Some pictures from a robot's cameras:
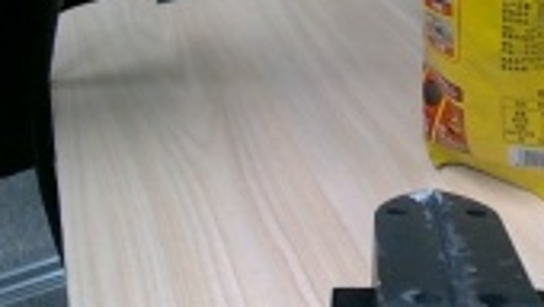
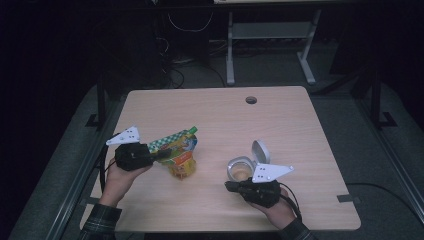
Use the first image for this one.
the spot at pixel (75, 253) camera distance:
28.8cm.
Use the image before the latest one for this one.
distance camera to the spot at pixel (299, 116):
33.7cm.
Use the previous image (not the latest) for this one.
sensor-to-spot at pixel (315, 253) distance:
25.9cm.
